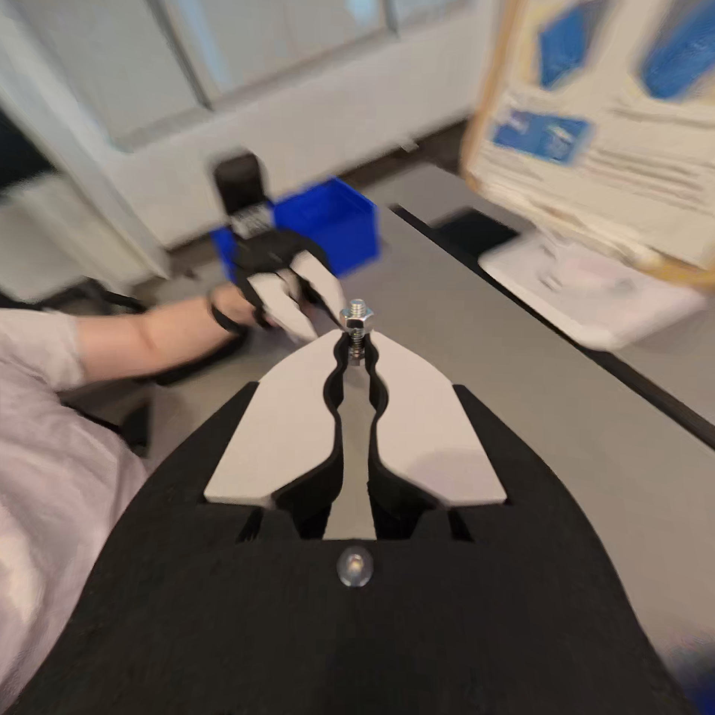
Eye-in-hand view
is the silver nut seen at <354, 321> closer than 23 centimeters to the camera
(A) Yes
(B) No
(A)
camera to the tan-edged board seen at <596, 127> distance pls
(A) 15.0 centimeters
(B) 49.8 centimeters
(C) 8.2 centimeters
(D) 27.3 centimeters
(D)
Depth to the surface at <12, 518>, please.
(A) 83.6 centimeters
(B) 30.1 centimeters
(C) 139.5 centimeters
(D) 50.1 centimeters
(B)
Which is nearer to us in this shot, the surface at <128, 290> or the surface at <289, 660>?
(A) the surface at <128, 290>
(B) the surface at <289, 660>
(B)
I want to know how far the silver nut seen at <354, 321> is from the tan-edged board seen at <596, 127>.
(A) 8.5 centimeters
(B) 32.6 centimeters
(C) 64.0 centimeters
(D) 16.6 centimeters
(B)
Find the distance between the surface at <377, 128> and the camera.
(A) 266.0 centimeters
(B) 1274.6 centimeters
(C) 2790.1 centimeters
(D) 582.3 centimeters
(A)
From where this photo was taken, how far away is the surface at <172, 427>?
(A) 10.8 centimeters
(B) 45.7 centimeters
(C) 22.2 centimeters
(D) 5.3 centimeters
(B)
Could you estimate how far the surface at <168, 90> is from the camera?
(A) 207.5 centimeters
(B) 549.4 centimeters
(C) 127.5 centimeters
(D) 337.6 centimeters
(A)
